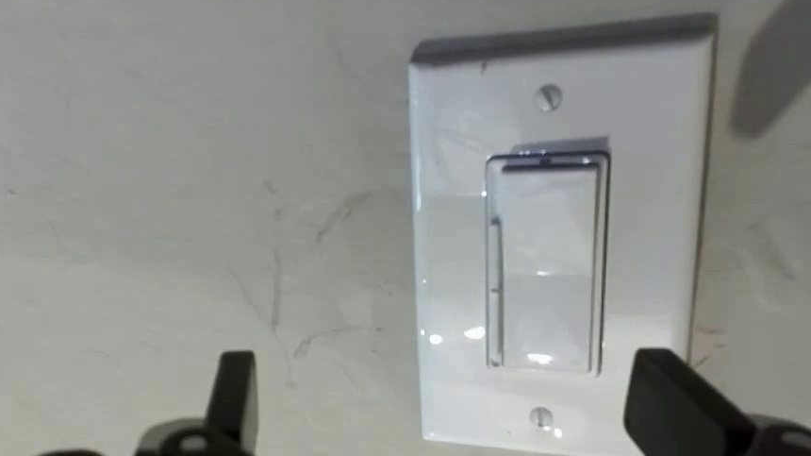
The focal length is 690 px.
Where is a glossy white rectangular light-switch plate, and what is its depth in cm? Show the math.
Location: (558, 115)
Endpoints: (562, 30), (562, 453)
Span in pixels = 453 - 30 = 423 px
Real span ≈ 12.6 cm
Depth = focal length · real span / span in pixels = 690 · 12.6 / 423 = 20.6 cm
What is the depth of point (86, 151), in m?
0.255
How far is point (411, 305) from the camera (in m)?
0.228
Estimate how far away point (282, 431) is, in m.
0.262
